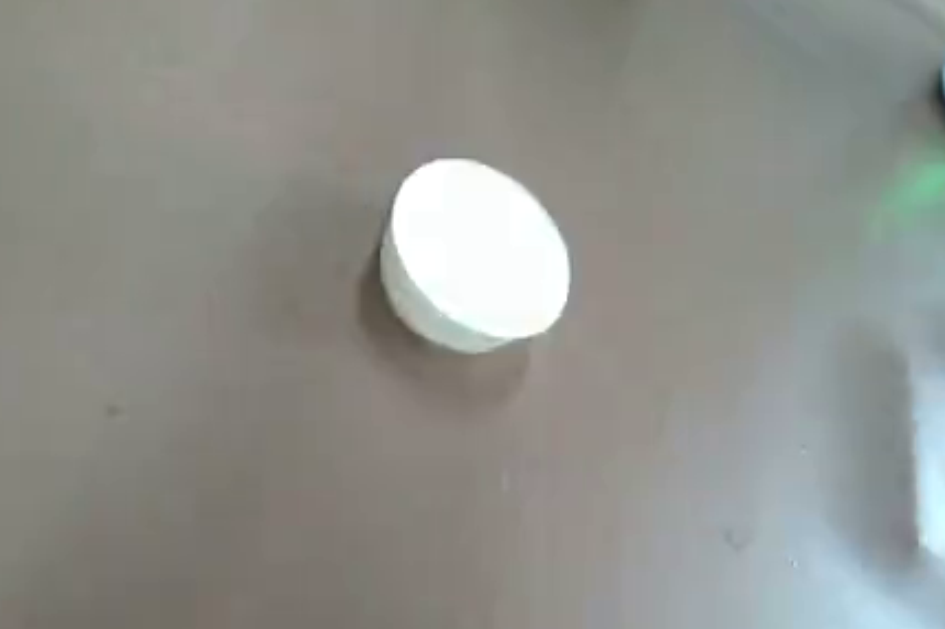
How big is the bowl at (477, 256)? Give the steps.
True span ~ 11.9 cm
Opposite edges: (474, 161), (474, 352)
Apparent span = 352 - 161 = 191 px
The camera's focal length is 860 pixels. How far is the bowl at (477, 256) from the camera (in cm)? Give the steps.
Depth = focal length * true span / apparent span = 860 * 11.9 / 191 = 53.6 cm
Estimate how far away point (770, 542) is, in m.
0.577
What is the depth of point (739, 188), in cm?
71.6
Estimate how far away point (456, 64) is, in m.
0.622
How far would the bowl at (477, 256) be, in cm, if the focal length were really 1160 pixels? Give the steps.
Depth = focal length * true span / apparent span = 1160 * 11.9 / 191 = 72.3 cm
